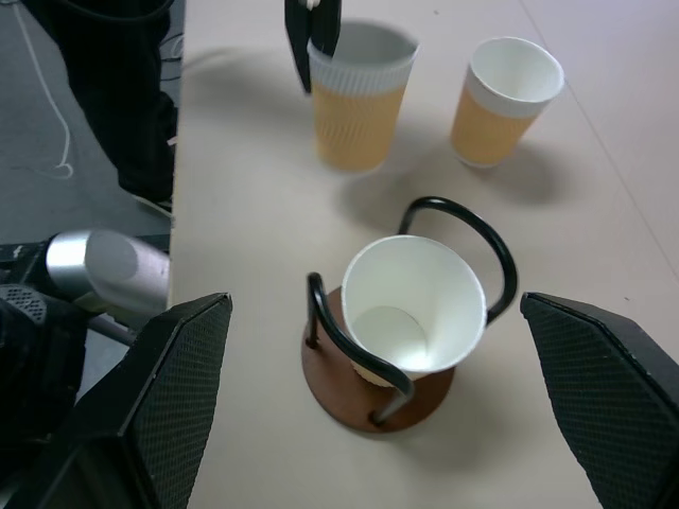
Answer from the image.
(1) From this vantage point, how far off is the surface at 539,143?
(A) 661mm
(B) 229mm
(C) 389mm
Solution: C
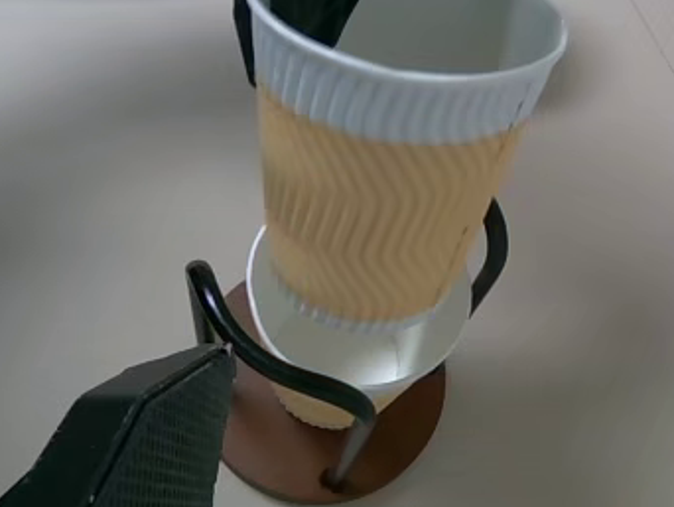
(2) From this vantage point, how far off is the surface at 663,162?
(A) 400mm
(B) 4017mm
(C) 862mm
(D) 1861mm
Solution: A
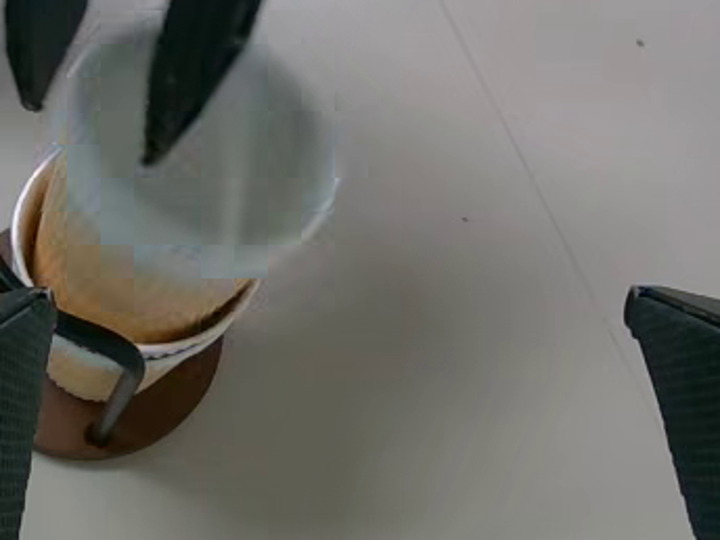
(3) From this vantage point, how far off is the surface at 570,204?
(A) 449mm
(B) 221mm
Solution: A
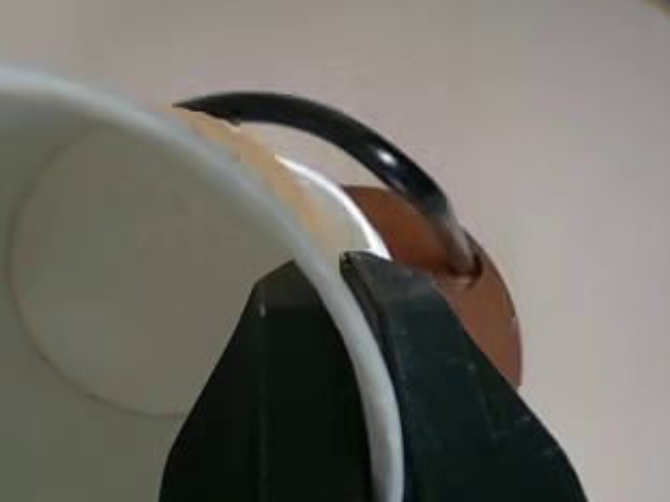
(4) From this vantage point, how far off is the surface at 533,455?
(A) 19mm
(B) 65mm
(C) 10mm
(D) 35mm
Solution: B
